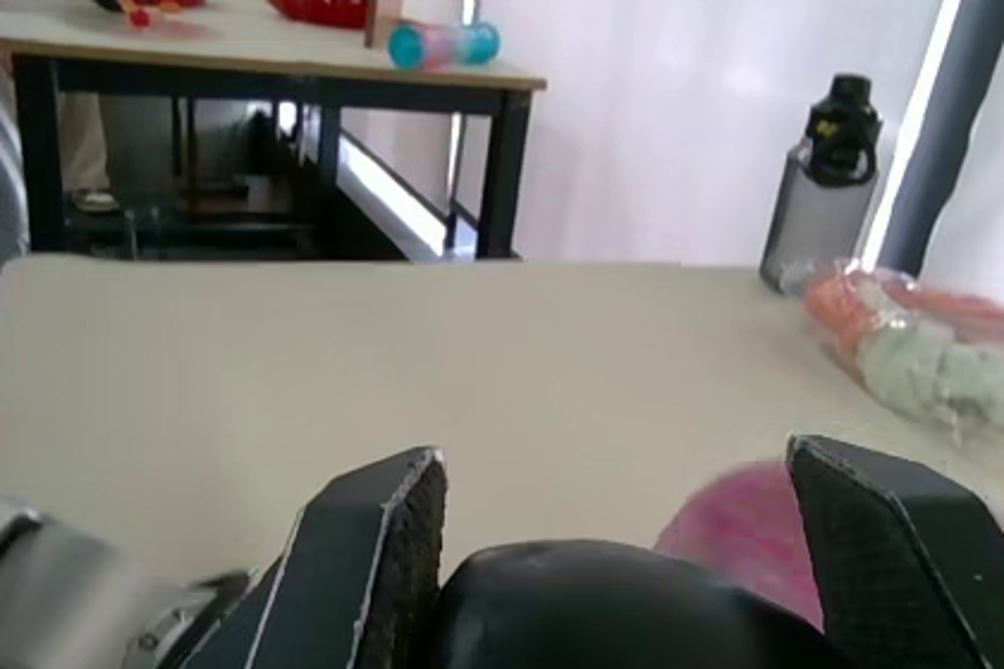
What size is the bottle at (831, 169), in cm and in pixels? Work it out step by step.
Real span ≈ 17.8 cm
Edges: (808, 261), (855, 75)
Apparent span = sqrt((855 - 808)^2 + (261 - 75)^2) = 192 px
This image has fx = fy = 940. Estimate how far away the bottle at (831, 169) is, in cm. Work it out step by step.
Distance from the camera = focal length * real span / apparent span = 940 * 17.8 / 192 = 87.1 cm
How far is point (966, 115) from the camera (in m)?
1.03
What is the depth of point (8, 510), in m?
0.28
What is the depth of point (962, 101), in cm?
102.4
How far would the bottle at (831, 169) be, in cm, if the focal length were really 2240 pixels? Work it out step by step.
Distance from the camera = focal length * real span / apparent span = 2240 * 17.8 / 192 = 207.7 cm
